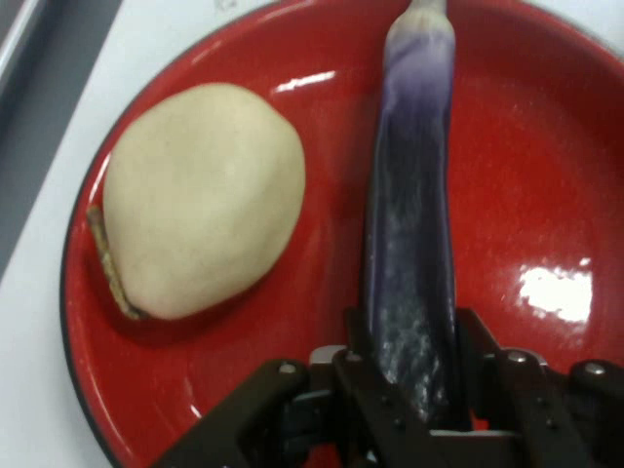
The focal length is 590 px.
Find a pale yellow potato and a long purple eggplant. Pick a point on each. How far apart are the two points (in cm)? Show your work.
Pale yellow potato: at (200, 200), depth ≈ 20.0 cm
Long purple eggplant: at (410, 234), depth ≈ 18.7 cm
Offset across the image ≈ 7.0 cm
Depth offset = 20.0 − 18.7 = 1.3 cm
Distance = √(offset across the image² + depth offset²) = √(7.0² + 1.3²) = 7.1 cm
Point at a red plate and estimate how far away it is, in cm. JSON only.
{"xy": [526, 146], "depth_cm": 25.9}
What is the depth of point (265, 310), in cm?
24.5
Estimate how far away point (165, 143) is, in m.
0.21
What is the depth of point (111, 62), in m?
0.31
